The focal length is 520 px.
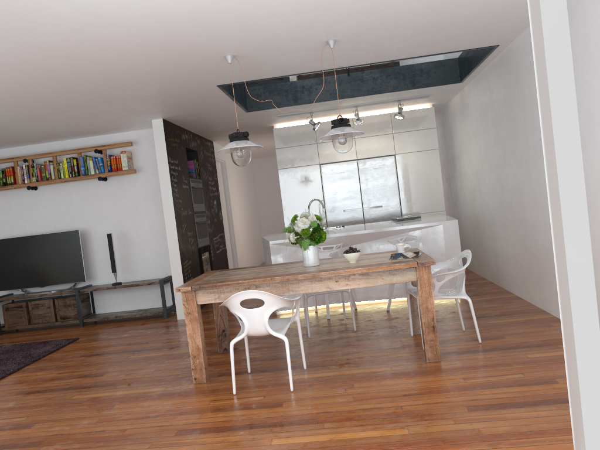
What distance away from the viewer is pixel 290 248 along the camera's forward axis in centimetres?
599

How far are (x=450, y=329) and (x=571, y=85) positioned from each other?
3.13 meters

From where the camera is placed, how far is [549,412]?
2.71 metres

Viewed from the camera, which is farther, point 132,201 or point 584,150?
point 132,201

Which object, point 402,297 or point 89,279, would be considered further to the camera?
point 89,279

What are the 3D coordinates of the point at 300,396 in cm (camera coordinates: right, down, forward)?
(0, 111, 336)

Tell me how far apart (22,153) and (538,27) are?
279 inches

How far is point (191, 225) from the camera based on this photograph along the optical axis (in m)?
7.06

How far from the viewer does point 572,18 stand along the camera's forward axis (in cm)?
361

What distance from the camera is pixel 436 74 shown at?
639 cm

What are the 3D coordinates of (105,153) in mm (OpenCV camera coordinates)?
(-2583, -947, 6910)

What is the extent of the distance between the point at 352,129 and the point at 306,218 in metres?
0.80

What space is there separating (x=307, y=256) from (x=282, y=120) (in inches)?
154

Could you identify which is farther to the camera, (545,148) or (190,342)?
(190,342)

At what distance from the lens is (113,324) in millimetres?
6696

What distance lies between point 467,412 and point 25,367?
13.7 feet

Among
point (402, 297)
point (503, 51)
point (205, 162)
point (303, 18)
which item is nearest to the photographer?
point (303, 18)

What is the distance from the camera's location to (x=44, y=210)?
7.17m

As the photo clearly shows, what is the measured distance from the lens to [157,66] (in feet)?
14.0

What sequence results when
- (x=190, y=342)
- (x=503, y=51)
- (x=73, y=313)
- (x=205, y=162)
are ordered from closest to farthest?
(x=190, y=342) < (x=503, y=51) < (x=73, y=313) < (x=205, y=162)

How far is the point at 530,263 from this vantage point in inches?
198

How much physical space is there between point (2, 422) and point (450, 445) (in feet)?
9.72

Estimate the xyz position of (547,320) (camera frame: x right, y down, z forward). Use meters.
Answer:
(2.13, 0.82, 4.47)
